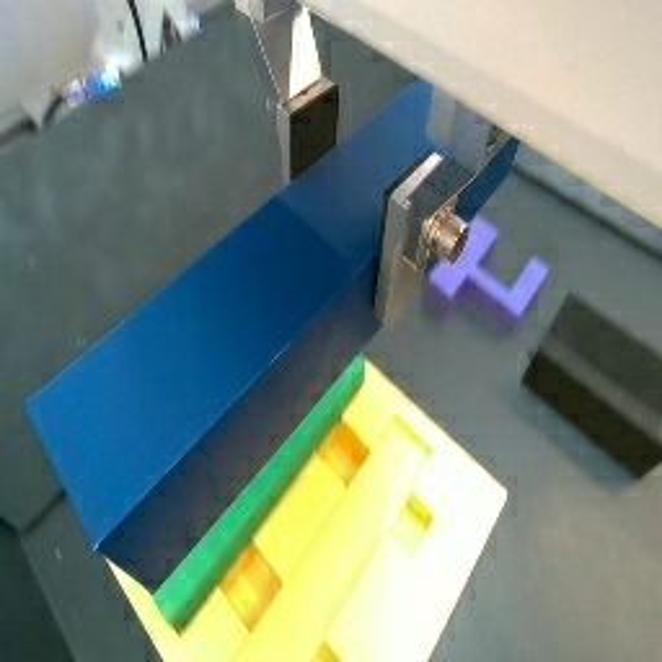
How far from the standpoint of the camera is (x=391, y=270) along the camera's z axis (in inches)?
5.08

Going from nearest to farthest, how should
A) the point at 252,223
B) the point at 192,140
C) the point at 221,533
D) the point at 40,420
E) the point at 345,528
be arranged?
the point at 40,420 → the point at 252,223 → the point at 221,533 → the point at 345,528 → the point at 192,140

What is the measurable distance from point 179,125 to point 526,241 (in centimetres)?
42.0

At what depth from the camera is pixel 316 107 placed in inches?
5.69

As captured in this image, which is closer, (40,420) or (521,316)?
(40,420)

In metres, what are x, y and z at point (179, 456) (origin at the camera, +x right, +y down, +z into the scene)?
(-0.036, 0.023, 0.102)

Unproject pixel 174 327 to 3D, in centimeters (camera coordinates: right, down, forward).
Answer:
(-4.4, -0.2, 11.9)

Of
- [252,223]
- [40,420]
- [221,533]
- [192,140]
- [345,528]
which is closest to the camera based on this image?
[40,420]

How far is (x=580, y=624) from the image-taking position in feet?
1.052

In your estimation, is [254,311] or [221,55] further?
[221,55]

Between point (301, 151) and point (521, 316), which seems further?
point (521, 316)

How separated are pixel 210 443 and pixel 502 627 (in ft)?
1.033

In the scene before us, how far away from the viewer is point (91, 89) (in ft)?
1.824

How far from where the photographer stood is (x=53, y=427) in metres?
0.104

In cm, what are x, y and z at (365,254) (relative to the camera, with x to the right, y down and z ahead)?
(1.4, -2.0, 13.6)

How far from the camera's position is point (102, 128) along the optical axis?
37.8 centimetres

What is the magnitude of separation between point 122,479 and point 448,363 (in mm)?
379

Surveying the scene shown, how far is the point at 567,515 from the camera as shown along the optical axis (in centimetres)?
35.8

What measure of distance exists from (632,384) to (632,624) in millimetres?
170

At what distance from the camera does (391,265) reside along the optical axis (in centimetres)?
12.8

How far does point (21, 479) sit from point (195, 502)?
33.2 centimetres

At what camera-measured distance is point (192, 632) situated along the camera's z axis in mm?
277

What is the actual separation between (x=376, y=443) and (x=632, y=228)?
41.1 centimetres
